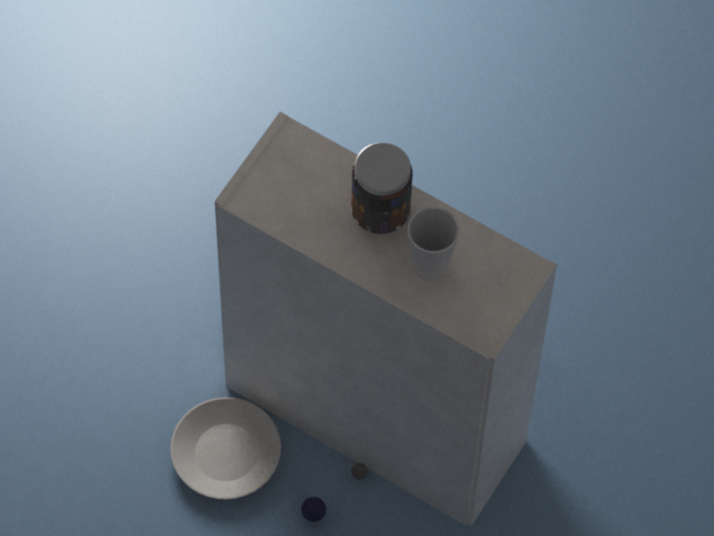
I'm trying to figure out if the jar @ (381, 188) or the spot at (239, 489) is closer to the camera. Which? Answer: the jar @ (381, 188)
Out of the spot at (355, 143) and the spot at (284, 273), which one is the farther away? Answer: the spot at (355, 143)
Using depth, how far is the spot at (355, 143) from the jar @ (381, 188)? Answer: 91 cm
